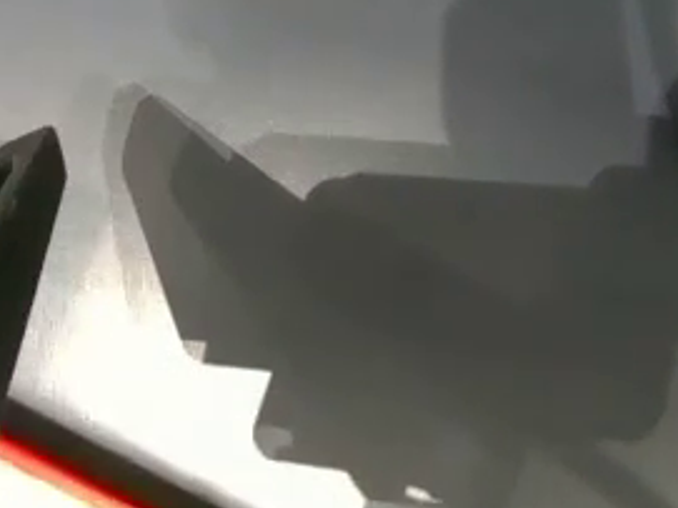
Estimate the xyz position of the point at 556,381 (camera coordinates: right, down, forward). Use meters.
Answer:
(0.038, 0.022, 0.146)

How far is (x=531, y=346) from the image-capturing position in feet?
0.480

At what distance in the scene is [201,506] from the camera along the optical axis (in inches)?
6.09

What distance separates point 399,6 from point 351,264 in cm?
4.7

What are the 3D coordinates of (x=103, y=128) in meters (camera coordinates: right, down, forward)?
(-0.044, -0.024, 0.152)

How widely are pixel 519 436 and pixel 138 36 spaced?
0.100m

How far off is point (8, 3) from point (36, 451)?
0.281 ft

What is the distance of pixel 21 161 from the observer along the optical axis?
0.112m

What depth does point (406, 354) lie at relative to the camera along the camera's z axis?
0.490 feet

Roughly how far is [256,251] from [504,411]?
0.053 meters

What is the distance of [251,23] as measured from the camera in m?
0.148

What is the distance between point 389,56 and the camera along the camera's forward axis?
0.478 ft

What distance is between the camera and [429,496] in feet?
0.494

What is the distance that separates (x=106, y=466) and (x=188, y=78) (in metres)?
0.075

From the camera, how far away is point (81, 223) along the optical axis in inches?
6.07

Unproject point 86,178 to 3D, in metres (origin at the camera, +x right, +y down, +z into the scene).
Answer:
(-0.048, -0.014, 0.153)

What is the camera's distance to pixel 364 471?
0.152 m
